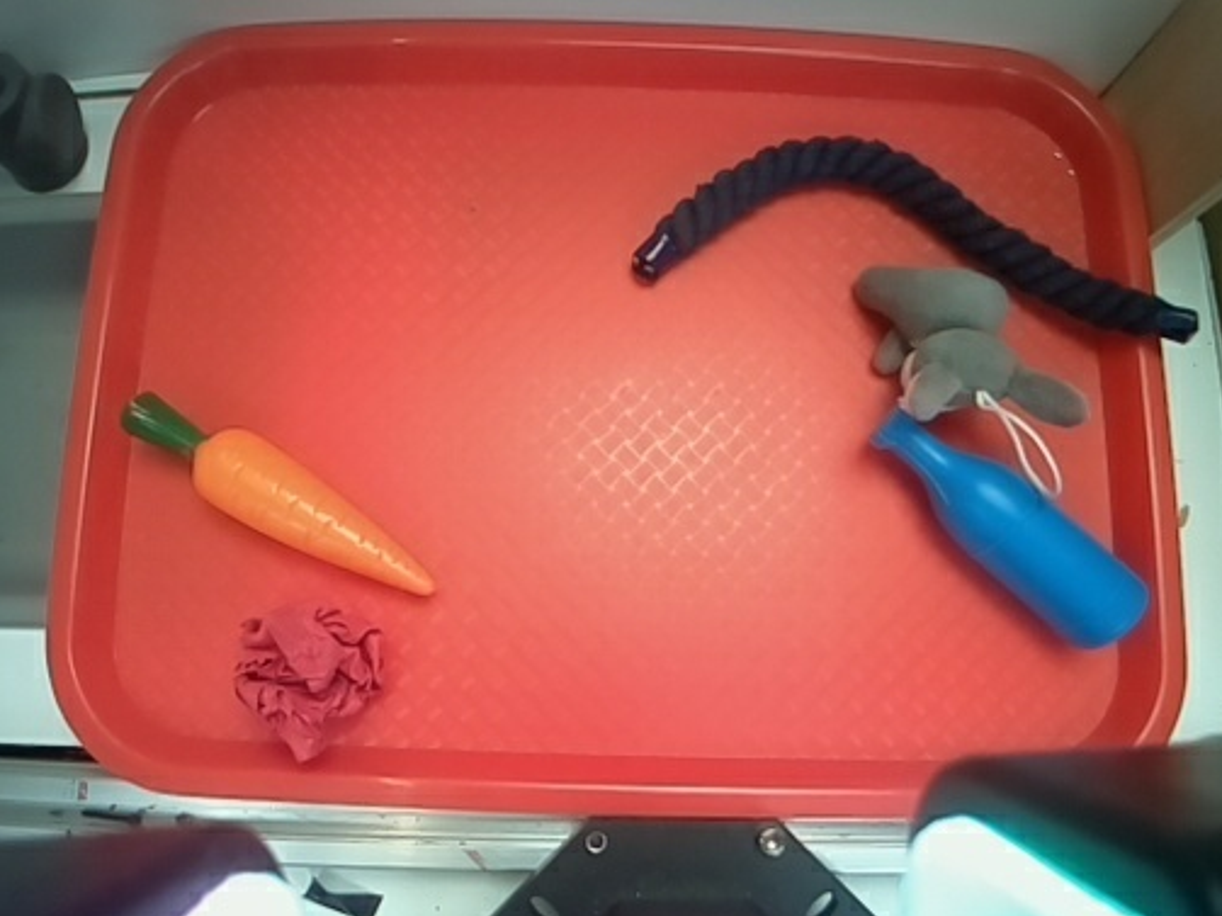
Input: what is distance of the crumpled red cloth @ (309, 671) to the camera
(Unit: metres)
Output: Around 0.269 m.
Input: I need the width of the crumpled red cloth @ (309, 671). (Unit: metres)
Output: Around 0.048 m.
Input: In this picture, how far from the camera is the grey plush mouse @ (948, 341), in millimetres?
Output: Around 273 mm.
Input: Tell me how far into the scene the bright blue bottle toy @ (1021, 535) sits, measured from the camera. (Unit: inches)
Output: Around 10.8 in.
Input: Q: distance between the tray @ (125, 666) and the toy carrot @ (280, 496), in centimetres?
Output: Around 9.0 cm.
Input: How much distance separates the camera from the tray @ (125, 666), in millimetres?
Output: Around 291 mm.
